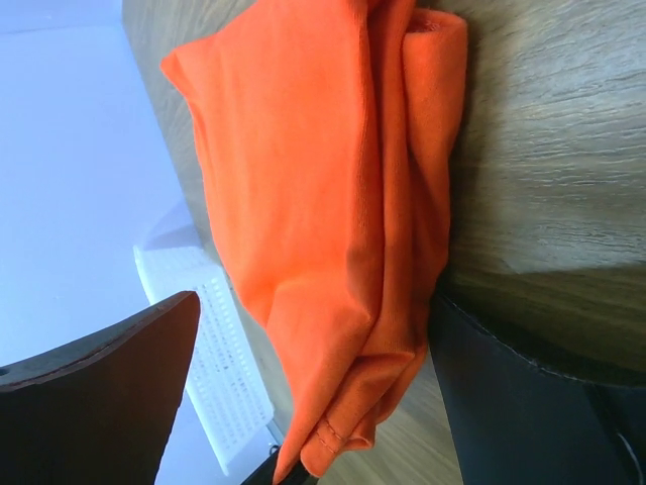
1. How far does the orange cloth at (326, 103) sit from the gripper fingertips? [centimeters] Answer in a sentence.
The gap between the jaw tips and the orange cloth at (326, 103) is about 6.9 cm.
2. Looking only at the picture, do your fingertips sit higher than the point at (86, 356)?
Yes.
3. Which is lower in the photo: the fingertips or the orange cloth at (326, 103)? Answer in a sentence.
In the photo, the fingertips appear lower than the orange cloth at (326, 103).
